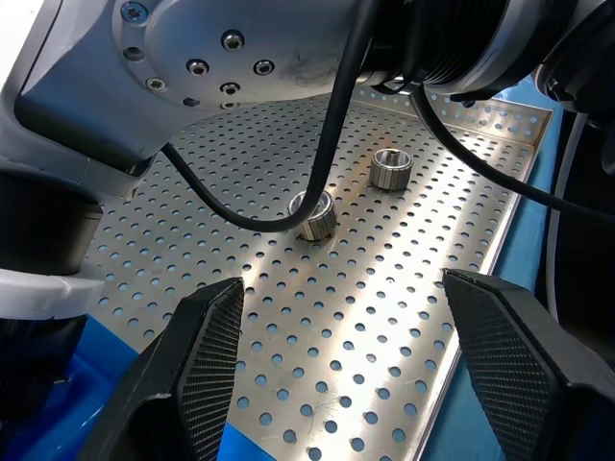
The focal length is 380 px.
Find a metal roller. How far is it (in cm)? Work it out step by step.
Position in the image: (391, 163)
Edge pixels: (370, 169), (410, 169)
Size in the image = 410 - 370 = 40 px
Physical size ~ 3.5 cm
Distance = focal length * physical size / size in the image = 380 * 3.5 / 40 = 33.2 cm
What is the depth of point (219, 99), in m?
0.125
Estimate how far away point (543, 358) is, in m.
0.066
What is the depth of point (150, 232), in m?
0.307
